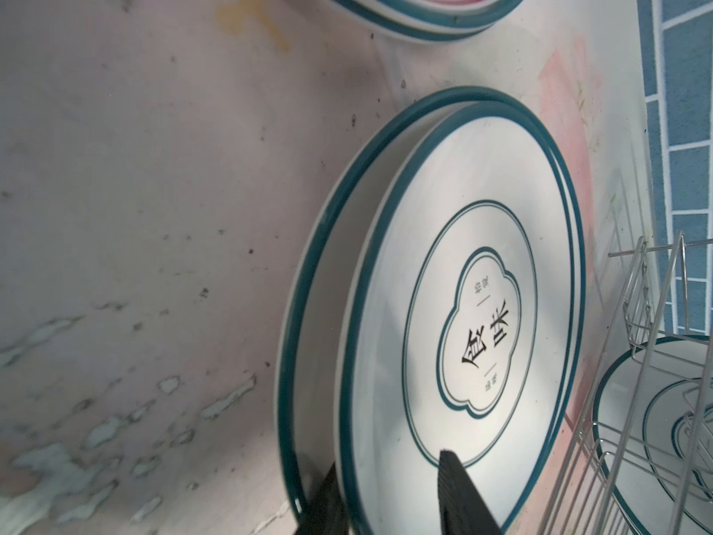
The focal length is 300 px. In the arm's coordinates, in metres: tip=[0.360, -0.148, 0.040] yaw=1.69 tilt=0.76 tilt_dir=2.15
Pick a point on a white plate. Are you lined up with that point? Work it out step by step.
White plate: at (455, 380)
Going straight down, the gripper lands at: (372, 450)
Gap right in the picture ≈ 0.054 m
Gap up in the picture ≈ 0.006 m
Picture right, in the arm's axes = (cos(yaw), sin(yaw)) = (cos(1.69), sin(1.69)) = (-0.119, 0.993)
Picture up, in the arm's axes = (-sin(yaw), cos(yaw)) = (-0.993, -0.119)
Move = gap right × picture right + gap up × picture up = 0.054 × (-0.119, 0.993) + 0.006 × (-0.993, -0.119) = (-0.012, 0.053) m
Target = tip + move = (0.360, -0.148) + (-0.012, 0.053) = (0.348, -0.095) m
Length of the move = √((-0.012)² + 0.053²) = 0.054 m
Lined up (within 0.02 m)? 0.054 ≥ 0.02, so no
